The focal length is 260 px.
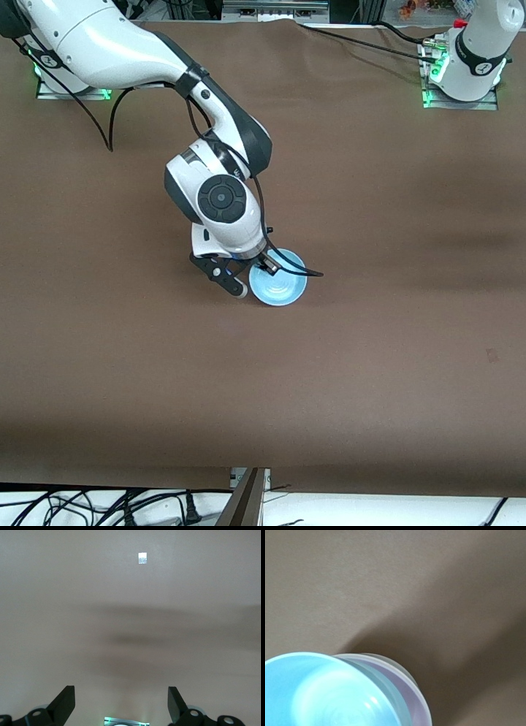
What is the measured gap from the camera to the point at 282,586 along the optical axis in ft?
0.795

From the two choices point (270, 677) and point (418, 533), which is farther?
point (418, 533)

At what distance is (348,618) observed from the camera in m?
0.235

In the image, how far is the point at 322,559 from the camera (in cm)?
23.2

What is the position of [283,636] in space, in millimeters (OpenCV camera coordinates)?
(-102, 9, 248)

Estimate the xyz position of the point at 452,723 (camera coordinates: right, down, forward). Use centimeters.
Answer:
(5.3, 9.0, 22.9)

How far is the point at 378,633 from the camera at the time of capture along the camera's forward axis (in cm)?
23.2

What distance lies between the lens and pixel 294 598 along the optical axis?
24.2cm

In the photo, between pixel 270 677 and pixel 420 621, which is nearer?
pixel 270 677

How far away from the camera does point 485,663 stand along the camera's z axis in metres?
0.217

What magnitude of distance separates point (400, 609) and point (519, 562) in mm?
105

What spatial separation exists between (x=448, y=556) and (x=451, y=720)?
0.147 meters

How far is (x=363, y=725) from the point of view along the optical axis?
0.197 m

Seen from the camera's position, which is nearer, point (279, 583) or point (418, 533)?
point (418, 533)

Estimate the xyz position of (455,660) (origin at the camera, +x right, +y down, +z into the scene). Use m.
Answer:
(0.053, 0.029, 0.222)

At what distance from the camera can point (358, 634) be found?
0.235m

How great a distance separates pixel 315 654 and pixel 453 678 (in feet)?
0.411

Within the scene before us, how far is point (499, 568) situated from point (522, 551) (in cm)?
2.1

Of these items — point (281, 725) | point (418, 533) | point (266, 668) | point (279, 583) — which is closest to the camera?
point (266, 668)

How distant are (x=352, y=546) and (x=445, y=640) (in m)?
0.111

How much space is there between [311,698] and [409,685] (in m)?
0.078

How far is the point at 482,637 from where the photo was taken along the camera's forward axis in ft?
0.704

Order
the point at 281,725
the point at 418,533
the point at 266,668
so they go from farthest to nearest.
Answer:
the point at 418,533 > the point at 281,725 > the point at 266,668
